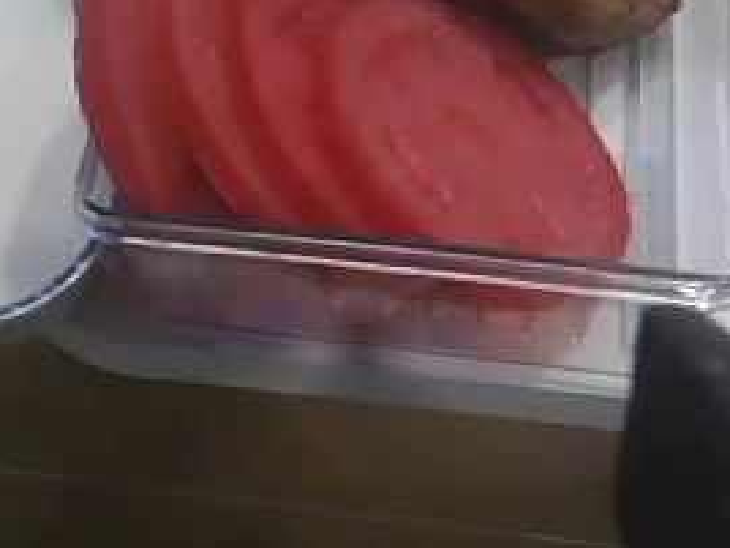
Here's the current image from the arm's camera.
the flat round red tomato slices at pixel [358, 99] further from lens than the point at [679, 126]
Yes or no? No
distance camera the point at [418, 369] 28cm
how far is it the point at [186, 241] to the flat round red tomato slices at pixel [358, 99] 5cm
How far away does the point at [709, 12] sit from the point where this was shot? 34cm
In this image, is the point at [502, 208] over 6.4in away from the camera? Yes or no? Yes
